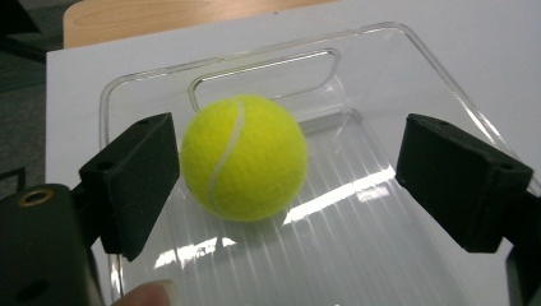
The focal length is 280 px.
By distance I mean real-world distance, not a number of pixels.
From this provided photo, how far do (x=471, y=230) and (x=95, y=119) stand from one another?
234mm

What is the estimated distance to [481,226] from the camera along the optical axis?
71 millimetres

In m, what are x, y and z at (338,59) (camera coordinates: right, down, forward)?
(0.041, -0.057, 0.167)

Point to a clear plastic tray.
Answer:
[357, 255]

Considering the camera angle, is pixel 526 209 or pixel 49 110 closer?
pixel 526 209

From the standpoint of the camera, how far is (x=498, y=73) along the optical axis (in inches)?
9.54

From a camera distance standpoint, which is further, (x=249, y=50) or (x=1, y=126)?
(x=1, y=126)

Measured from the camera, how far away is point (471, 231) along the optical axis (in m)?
0.073

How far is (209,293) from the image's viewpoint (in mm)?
154

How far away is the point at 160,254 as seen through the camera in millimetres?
163

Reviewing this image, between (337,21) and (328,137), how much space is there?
135 mm

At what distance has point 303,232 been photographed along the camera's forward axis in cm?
17.1

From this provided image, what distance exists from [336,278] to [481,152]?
116mm

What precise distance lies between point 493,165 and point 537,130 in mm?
214

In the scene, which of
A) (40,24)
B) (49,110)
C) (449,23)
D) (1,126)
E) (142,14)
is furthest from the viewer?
(40,24)

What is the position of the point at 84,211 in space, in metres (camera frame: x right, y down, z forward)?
(-0.044, 0.014, 0.065)

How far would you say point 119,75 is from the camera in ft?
0.750

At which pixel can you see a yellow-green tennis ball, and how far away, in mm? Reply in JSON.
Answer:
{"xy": [243, 156], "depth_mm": 125}

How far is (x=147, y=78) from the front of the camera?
0.418ft
